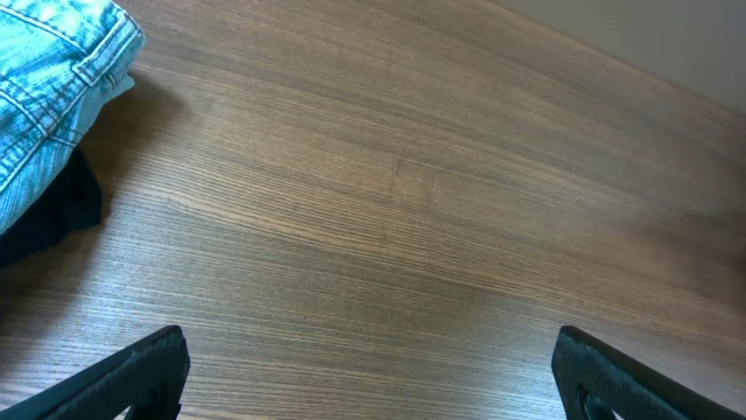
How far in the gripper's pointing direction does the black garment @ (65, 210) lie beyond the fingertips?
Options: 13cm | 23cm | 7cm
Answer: 13cm
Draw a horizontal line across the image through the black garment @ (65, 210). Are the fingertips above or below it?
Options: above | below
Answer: below
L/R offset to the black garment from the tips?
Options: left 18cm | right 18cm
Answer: left 18cm
